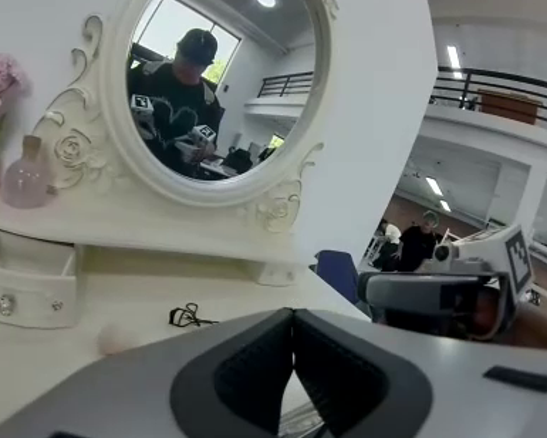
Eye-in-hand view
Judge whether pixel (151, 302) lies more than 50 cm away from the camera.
no
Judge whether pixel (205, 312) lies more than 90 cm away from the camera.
no
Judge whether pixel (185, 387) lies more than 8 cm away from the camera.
no
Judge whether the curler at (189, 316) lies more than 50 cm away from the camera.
no
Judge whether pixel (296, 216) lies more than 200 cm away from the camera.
no
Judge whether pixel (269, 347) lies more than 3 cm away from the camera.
yes
